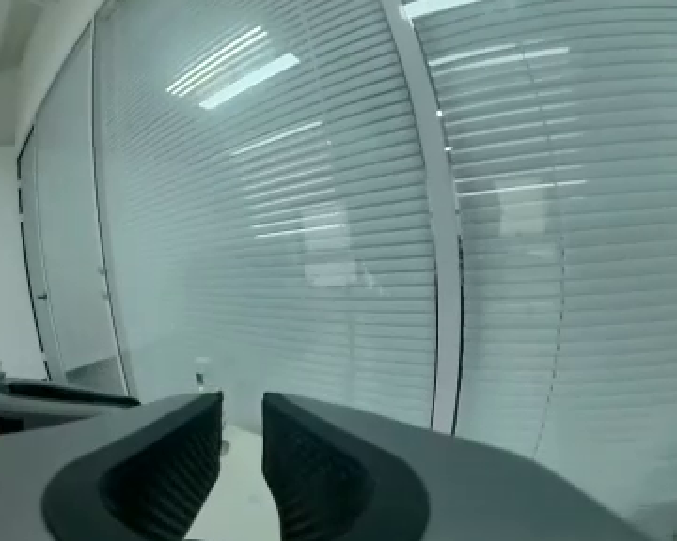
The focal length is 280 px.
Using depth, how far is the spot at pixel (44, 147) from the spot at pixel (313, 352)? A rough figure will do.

80 in

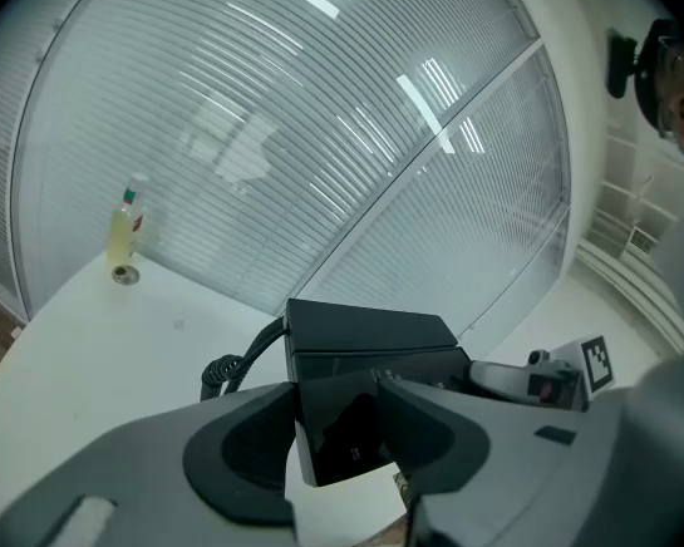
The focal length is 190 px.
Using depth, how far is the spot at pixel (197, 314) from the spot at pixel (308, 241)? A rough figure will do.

13 in

